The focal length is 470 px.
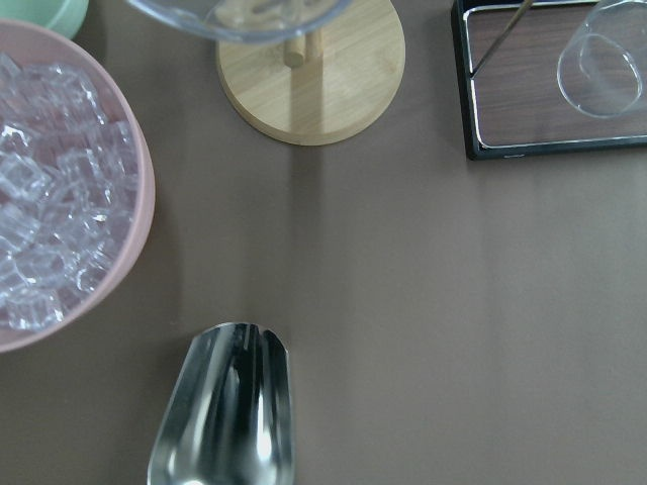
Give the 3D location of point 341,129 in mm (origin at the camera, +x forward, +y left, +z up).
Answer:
(362, -13, 86)

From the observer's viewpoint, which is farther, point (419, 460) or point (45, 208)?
point (419, 460)

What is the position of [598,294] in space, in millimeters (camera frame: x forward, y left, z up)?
(360, -211, -41)

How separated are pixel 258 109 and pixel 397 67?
0.114 meters

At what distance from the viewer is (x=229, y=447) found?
328 mm

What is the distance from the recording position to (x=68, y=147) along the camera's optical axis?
1.079 feet

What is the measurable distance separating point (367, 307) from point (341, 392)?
6.7 cm

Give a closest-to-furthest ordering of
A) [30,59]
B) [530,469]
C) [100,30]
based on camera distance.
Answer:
[30,59] → [530,469] → [100,30]

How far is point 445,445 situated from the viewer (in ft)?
1.149

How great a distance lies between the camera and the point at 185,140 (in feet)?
1.219

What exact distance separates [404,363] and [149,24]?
1.112 feet

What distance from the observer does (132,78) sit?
37.6 cm

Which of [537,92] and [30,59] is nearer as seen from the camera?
[30,59]

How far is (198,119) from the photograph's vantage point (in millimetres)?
373

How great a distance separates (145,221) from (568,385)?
0.327 metres

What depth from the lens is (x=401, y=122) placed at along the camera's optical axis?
37.2 cm

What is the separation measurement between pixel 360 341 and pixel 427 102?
196 millimetres

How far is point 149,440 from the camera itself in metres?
0.351

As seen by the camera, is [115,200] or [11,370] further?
[11,370]

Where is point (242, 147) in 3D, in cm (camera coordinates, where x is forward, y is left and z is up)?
(37.1, 6.6, 7.5)

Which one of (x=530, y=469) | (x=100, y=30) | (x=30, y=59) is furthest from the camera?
(x=100, y=30)

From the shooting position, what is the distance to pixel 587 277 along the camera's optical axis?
36.1 centimetres

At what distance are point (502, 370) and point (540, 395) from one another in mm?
34
